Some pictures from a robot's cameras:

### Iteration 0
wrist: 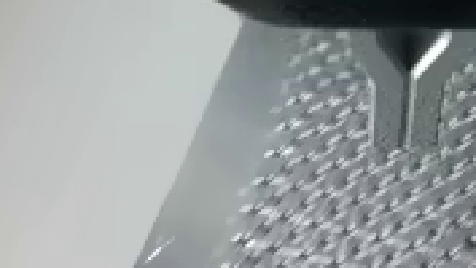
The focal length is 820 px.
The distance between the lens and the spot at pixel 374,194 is 47.3cm.
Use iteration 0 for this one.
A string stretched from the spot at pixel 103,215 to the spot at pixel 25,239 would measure 5.4cm.
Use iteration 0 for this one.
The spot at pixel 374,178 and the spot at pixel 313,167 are 4.0cm apart.

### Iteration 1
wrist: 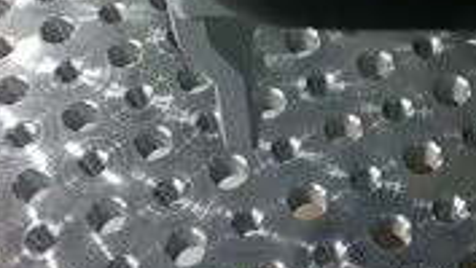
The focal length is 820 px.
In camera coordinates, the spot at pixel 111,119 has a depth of 20.4cm.
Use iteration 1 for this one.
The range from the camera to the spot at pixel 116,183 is 19.4cm.
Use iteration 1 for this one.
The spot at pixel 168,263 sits 18.2cm from the camera.
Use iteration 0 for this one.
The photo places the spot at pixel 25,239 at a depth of 55.6cm.
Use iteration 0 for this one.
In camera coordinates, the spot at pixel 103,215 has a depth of 54.5cm.
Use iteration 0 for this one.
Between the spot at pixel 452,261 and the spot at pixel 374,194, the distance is 6.1cm.
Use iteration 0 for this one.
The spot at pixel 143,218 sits 53.3cm from the camera.
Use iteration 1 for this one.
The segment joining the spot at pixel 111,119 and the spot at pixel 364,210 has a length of 6.6cm.
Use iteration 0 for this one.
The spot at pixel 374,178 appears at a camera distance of 47.8cm.
